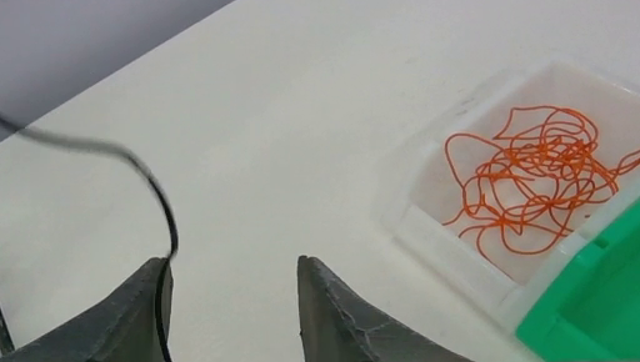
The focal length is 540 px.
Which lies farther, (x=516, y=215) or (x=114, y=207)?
(x=114, y=207)

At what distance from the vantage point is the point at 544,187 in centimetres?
45.2

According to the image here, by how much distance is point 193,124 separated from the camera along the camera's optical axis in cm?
56.1

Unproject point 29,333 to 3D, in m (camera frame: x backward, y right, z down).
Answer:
(-0.429, -0.251, 0.132)

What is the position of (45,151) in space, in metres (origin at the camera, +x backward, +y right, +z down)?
(-0.569, -0.307, -0.034)

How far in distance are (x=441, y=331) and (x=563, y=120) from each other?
0.642 feet

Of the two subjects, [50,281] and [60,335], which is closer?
[60,335]

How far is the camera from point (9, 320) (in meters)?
0.440

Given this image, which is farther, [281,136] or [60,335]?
[281,136]

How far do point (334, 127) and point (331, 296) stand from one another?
42.9 centimetres

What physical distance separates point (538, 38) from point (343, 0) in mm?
216

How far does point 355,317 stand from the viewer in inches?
3.89

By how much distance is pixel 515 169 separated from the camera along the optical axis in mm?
464

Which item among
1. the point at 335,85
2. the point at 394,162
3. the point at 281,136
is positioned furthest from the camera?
the point at 335,85

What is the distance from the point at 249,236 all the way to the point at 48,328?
19.2 centimetres

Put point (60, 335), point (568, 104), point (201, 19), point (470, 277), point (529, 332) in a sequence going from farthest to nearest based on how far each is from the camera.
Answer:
1. point (201, 19)
2. point (568, 104)
3. point (470, 277)
4. point (529, 332)
5. point (60, 335)

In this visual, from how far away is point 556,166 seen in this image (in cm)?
45.5

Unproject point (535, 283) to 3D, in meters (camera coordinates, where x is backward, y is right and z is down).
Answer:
(-0.352, 0.130, 0.064)

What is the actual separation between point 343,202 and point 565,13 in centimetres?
31.0

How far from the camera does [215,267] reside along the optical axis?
17.69 inches

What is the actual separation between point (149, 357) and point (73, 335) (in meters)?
0.021

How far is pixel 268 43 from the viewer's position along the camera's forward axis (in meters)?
0.628

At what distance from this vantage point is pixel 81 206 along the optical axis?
511 mm
